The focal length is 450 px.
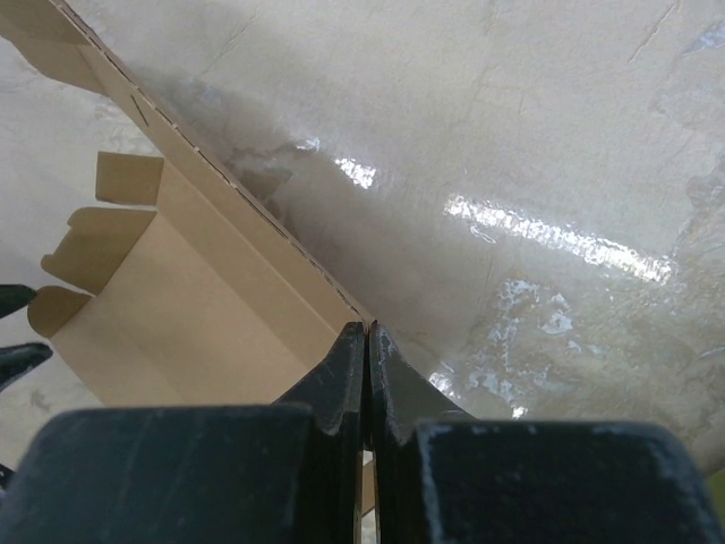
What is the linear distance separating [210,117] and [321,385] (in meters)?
0.28

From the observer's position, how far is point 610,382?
260 millimetres

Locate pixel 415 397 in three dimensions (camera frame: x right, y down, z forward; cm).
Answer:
(0.8, 2.2, 8.4)

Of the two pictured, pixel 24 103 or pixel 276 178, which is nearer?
pixel 276 178

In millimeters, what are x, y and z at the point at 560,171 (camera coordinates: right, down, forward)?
(111, -63, 260)

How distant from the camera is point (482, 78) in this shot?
0.27 meters

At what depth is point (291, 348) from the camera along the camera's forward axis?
0.999 ft

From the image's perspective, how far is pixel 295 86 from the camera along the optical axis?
0.30m

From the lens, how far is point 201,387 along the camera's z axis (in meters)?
0.32

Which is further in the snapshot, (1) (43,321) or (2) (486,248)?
(1) (43,321)

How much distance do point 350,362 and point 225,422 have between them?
0.241 feet

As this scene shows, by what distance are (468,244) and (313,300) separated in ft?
0.33

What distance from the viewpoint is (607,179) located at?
0.835 ft

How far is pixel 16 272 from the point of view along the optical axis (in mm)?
364

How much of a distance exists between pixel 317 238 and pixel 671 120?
0.22 metres

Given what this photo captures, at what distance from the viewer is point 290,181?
301 millimetres

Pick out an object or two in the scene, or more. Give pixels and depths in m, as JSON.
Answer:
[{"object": "sheet", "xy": [170, 306], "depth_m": 0.325}]

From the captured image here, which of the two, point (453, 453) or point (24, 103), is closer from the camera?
point (453, 453)
